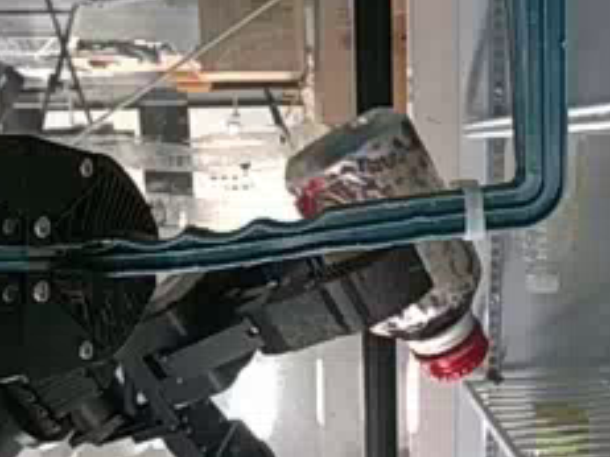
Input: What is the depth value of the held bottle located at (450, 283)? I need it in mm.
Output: 260 millimetres
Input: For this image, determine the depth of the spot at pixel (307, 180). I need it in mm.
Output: 251 millimetres
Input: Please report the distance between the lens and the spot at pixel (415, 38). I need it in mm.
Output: 614 millimetres
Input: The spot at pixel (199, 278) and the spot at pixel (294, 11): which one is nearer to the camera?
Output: The spot at pixel (199, 278)
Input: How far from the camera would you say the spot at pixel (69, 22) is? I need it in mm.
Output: 638 millimetres
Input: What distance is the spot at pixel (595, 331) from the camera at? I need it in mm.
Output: 654 millimetres
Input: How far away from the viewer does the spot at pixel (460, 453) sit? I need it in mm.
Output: 671 millimetres
